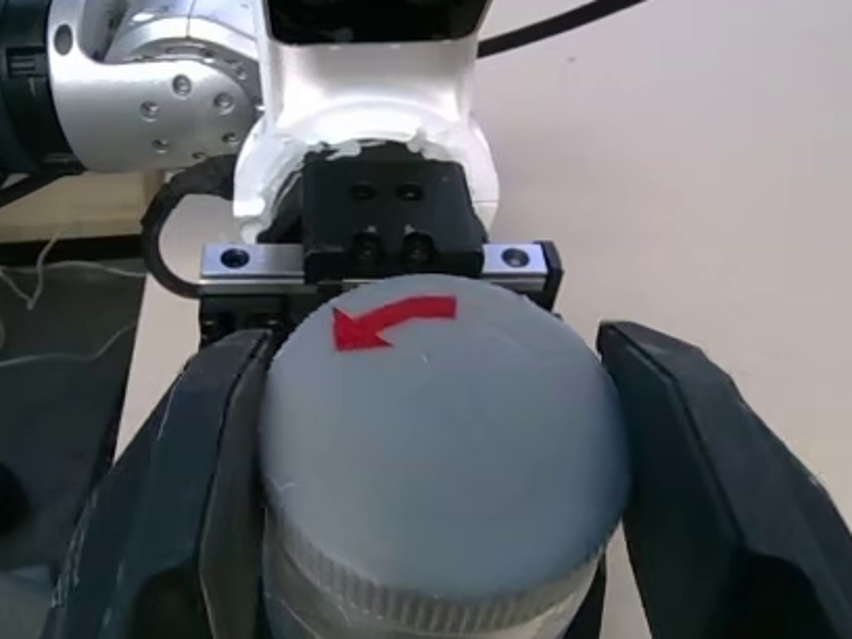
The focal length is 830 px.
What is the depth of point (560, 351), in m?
0.115
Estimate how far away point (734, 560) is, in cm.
8.0
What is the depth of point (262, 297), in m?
0.156
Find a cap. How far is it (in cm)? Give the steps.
Pixel: (437, 454)
Endpoints: (262, 471), (624, 497)
Apparent size = √((624 − 262)² + (497 − 471)²) = 363 px
True size ≈ 4.6 cm
Depth = focal length × true size ÷ apparent size = 830 × 4.6 ÷ 363 = 10.5 cm
